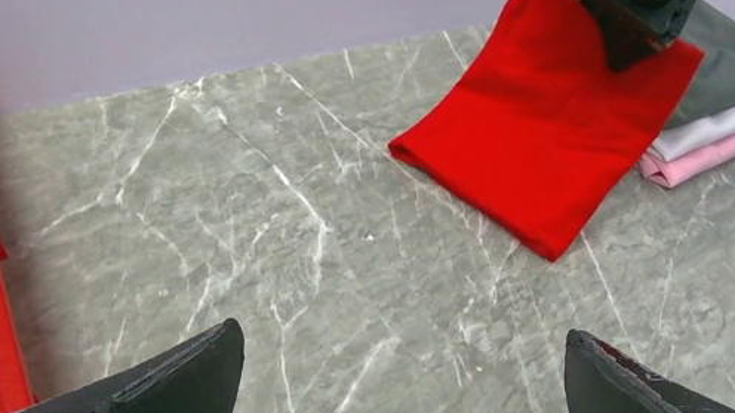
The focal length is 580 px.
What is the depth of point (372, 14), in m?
0.711
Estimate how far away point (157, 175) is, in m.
0.537
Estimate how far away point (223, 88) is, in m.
0.633
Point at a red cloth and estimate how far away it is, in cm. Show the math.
Position in the image: (537, 133)
Opposite edges: (480, 53), (630, 166)
Size in pixels = √((630 − 480)² + (166 − 53)²) = 188 px
Real size ≈ 19.2 cm
Depth = focal length × real size ÷ size in pixels = 580 × 19.2 ÷ 188 = 59.2 cm
